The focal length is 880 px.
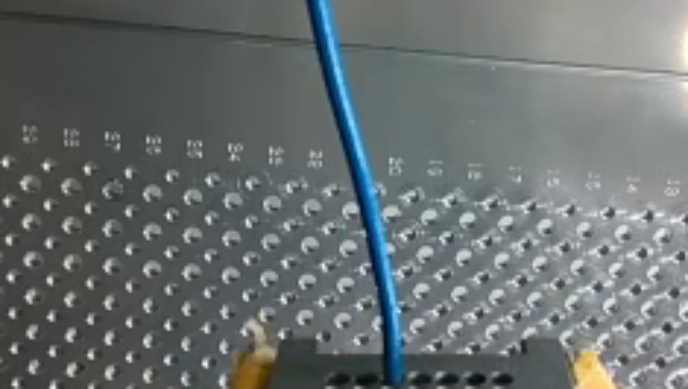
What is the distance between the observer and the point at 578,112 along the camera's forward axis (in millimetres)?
428

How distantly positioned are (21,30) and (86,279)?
0.125 metres

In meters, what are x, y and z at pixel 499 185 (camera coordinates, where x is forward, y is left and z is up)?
(0.439, -0.078, 0.005)

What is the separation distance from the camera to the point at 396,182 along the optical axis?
44.2 cm

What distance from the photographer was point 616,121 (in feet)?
1.405

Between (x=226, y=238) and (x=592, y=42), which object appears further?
(x=226, y=238)

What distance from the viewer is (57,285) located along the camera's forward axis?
465mm

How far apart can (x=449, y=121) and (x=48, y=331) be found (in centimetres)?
23.6

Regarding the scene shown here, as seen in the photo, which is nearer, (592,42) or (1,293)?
(592,42)

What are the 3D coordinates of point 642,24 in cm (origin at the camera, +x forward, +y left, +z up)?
(41.7, -14.1, 8.0)

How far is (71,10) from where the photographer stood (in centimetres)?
43.2

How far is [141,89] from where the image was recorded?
438 millimetres

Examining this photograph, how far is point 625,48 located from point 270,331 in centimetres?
22.9

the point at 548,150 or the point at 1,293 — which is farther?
the point at 1,293

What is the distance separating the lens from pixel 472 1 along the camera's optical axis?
0.419m

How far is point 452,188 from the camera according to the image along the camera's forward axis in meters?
0.441

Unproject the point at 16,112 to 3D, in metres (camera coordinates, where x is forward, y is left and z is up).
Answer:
(0.445, 0.158, 0.039)

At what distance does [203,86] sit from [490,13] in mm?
142

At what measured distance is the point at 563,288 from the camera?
45.0cm

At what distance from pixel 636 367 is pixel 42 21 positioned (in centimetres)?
34.5

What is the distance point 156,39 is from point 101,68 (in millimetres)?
31
